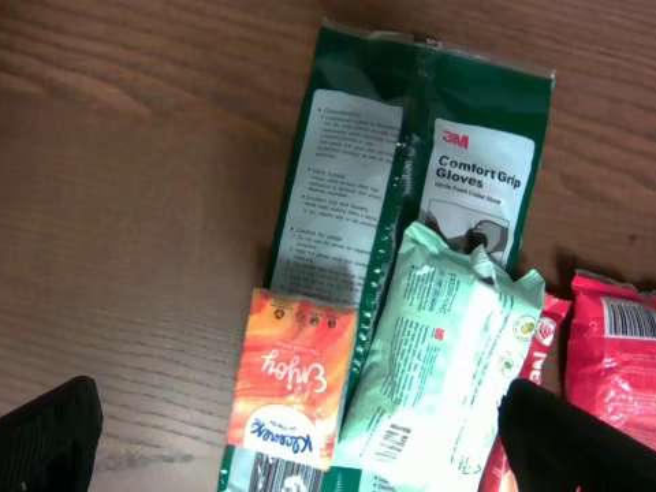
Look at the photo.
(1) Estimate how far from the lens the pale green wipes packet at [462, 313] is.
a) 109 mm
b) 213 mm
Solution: b)
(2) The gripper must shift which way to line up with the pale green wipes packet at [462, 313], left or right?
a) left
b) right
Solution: b)
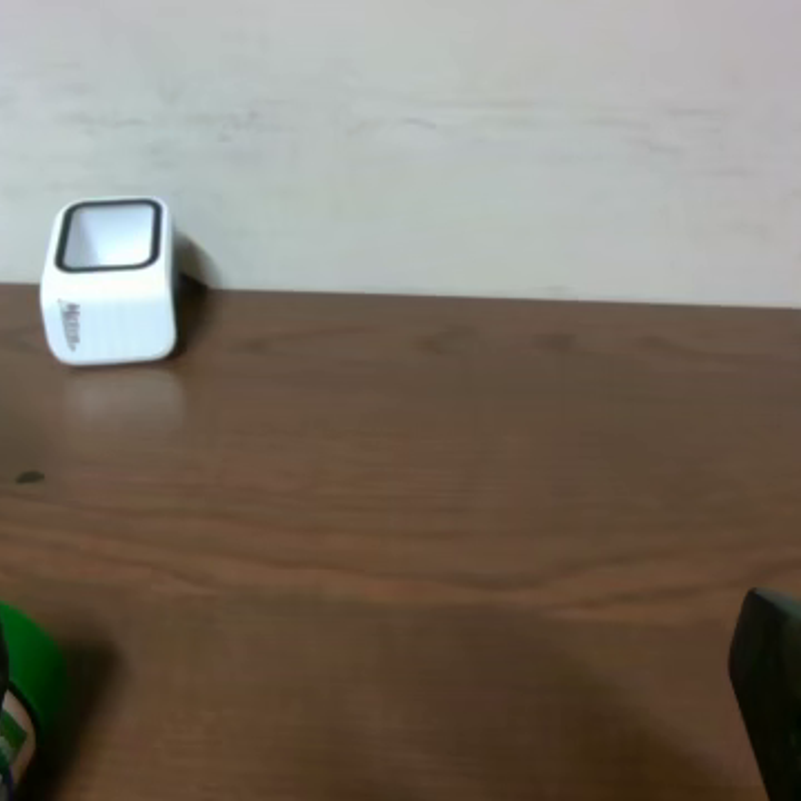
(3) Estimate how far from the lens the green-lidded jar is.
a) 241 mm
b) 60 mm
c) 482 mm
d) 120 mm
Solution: a)
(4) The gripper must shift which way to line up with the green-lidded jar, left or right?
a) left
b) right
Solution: a)
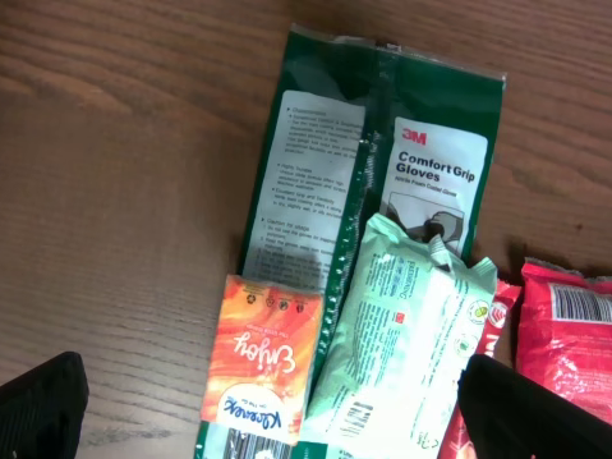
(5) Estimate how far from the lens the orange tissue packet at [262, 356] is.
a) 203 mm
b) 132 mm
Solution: a)
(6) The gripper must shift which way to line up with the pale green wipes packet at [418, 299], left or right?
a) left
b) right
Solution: b)
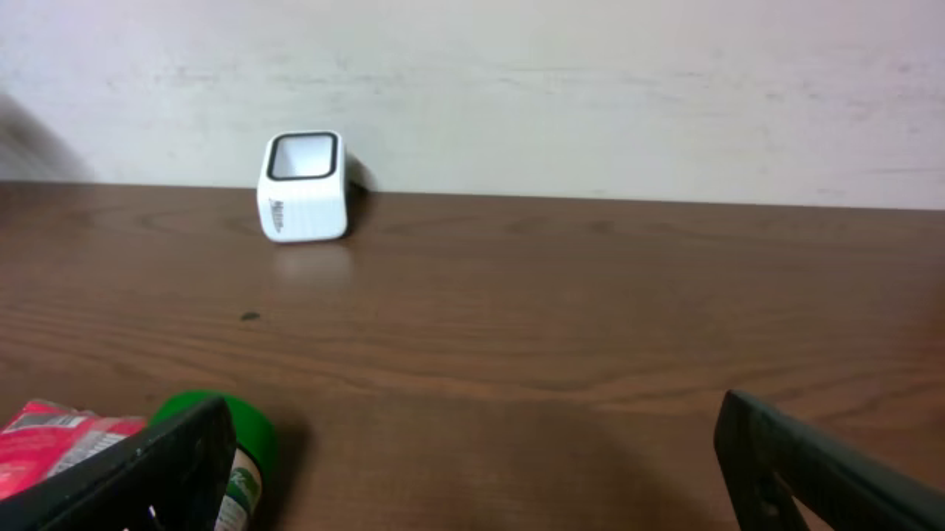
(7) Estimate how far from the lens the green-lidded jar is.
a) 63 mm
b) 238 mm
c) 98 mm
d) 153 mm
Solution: b)
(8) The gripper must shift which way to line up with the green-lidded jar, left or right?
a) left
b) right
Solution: a)
